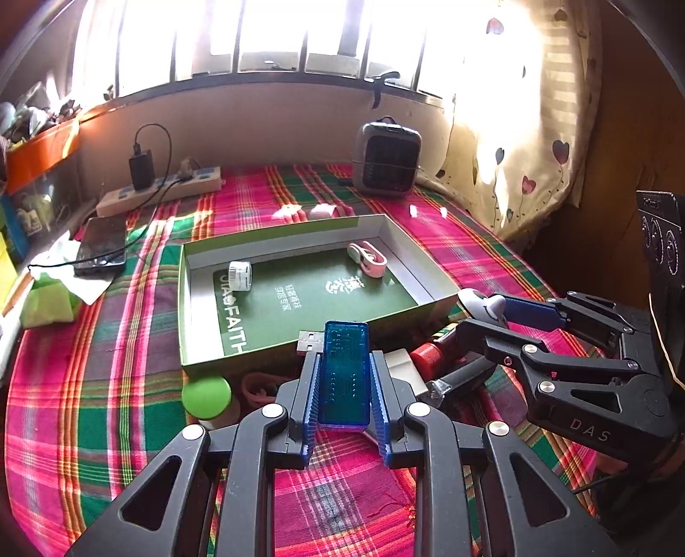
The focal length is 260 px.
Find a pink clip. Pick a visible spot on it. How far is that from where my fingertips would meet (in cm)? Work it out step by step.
Where the fingertips would meet: pixel (341, 359), depth ≈ 13.1 cm
Pink clip: pixel (372, 262), depth ≈ 27.1 cm
Forward = object depth − fingertip depth = 27.1 − 13.1 = 14.0 cm
Right of the fingertips ≈ 3.2 cm
Down from the fingertips ≈ -6.5 cm
Straight-line distance = √(forward² + right² + down²) = √(14.0² + 3.2² + (-6.5)²) = 15.8 cm
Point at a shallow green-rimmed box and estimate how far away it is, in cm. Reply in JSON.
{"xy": [431, 291], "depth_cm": 27.1}
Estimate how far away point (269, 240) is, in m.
0.275
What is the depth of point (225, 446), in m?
0.062
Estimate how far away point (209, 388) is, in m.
0.140
